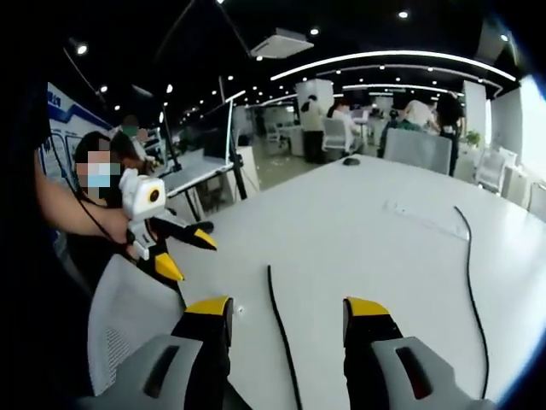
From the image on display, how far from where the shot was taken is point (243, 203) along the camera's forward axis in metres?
0.68

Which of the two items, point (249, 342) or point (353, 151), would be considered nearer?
point (249, 342)

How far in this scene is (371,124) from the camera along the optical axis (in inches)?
167.44

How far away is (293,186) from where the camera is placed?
0.75m

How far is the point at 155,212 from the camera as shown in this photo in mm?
265

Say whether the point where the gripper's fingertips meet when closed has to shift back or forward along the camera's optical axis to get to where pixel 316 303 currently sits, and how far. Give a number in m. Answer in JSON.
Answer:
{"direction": "forward", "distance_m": 0.154}

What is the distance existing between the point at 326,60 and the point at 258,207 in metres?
5.01

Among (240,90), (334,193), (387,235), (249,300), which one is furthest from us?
(240,90)

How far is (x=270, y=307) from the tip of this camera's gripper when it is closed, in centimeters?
19.5

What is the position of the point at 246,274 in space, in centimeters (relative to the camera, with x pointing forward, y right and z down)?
(36.5, -7.4, 13.2)

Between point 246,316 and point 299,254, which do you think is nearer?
point 246,316

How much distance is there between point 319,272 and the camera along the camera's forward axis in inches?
13.52

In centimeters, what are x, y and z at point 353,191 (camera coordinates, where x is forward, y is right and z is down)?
(63.5, 27.2, -7.7)

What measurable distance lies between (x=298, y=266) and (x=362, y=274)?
134mm

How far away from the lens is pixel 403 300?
0.24m

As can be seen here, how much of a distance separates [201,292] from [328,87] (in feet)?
20.48

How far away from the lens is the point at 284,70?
397.0 centimetres

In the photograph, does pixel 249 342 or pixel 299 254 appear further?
pixel 299 254

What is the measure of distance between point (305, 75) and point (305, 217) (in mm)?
5945

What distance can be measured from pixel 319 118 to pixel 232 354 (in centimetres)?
349.0

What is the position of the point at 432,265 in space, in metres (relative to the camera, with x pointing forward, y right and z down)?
(0.277, 0.328, 0.114)

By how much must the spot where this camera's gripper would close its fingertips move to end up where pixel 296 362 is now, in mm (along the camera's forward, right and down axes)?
(66, 18, 153)

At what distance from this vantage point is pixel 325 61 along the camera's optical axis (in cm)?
345.9

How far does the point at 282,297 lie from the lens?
0.30m

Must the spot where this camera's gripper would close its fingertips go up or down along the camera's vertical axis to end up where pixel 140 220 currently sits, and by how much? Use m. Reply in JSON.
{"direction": "up", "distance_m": 0.048}

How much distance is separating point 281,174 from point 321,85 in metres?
3.74

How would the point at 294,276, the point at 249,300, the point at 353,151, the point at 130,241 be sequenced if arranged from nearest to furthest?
the point at 130,241 < the point at 249,300 < the point at 294,276 < the point at 353,151
